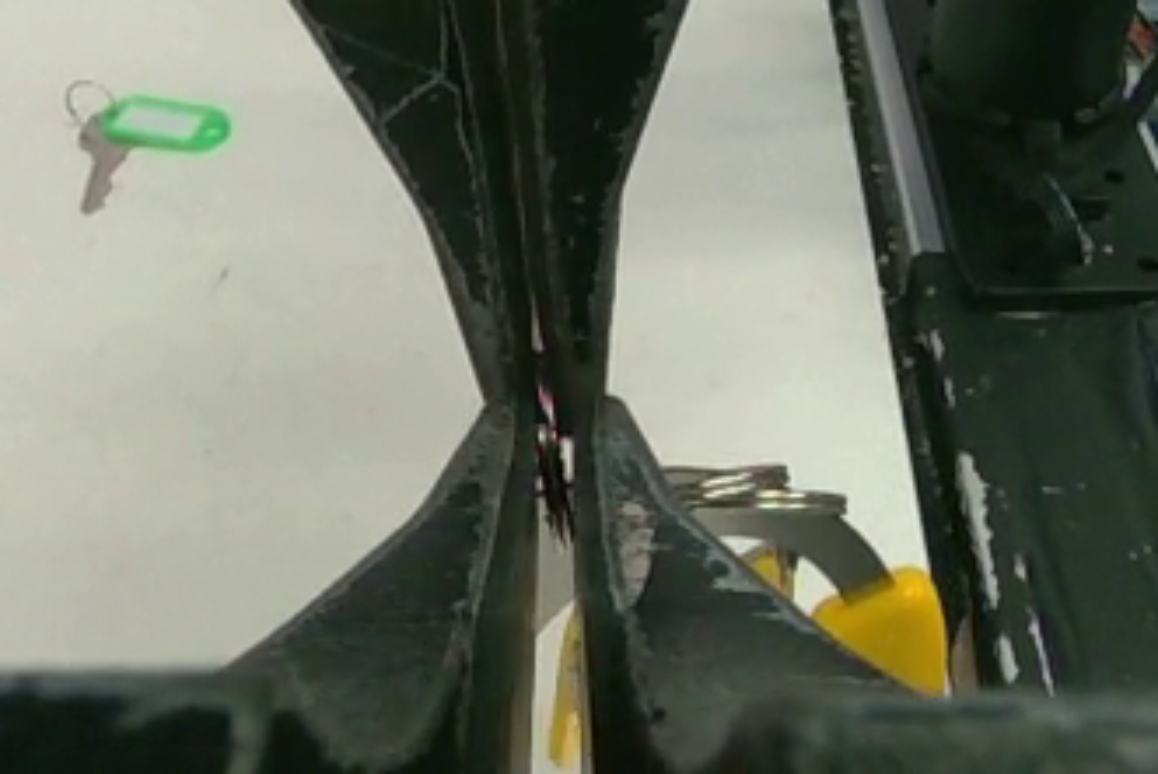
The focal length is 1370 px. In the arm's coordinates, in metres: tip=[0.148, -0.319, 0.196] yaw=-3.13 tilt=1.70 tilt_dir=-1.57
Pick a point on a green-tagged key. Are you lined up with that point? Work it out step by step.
Green-tagged key: at (145, 124)
Where the gripper would land, going straight down: (552, 422)
Offset right in the picture ≈ -0.167 m
Offset up in the picture ≈ 0.294 m
Picture right, in the arm's axes = (cos(yaw), sin(yaw)) = (cos(-3.13), sin(-3.13)) = (-1.000, -0.012)
Picture up, in the arm's axes = (-sin(yaw), cos(yaw)) = (0.012, -1.000)
Move = offset right · picture right + offset up · picture up = -0.167 · (-1.000, -0.012) + 0.294 · (0.012, -1.000) = (0.171, -0.292) m
New position = tip + move = (0.148, -0.319) + (0.171, -0.292) = (0.319, -0.611) m
Distance to move = √(0.171² + (-0.292)²) = 0.338 m
Lined up (within 0.02 m)? 0.338 ≥ 0.02, so no
